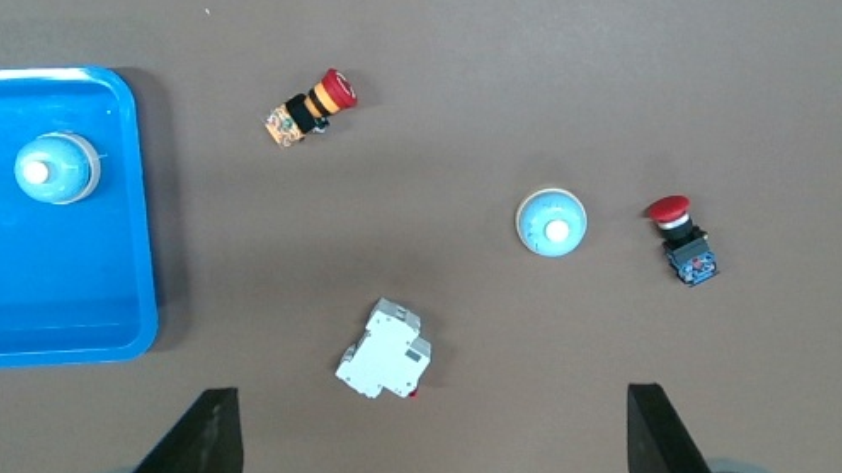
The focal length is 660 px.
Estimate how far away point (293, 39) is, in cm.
58.9
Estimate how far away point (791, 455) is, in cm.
65.5
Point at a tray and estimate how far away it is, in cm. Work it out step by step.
Location: (36, 283)
Edge pixels: (32, 70), (44, 363)
Size in pixels = sqrt((44 - 32)^2 + (363 - 70)^2) = 293 px
Real size ≈ 25.9 cm
Distance from the camera = focal length * real size / size in pixels = 660 * 25.9 / 293 = 58.3 cm
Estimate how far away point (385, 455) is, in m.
0.641
